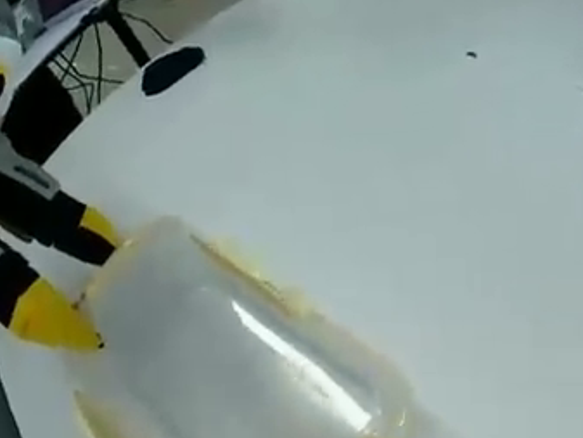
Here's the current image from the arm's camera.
The surface at <312, 430> is how far from the camera?
17.7 centimetres or so.

In this picture, how far from the camera is the surface at <260, 7>?
It's roughly 57.9 centimetres from the lens.

Of the two, the surface at <185, 19> and the surface at <464, 127>, which is closest to the camera?
the surface at <464, 127>

please estimate depth for the surface at <293, 302>
The surface at <293, 302> sits about 22.7 centimetres away.

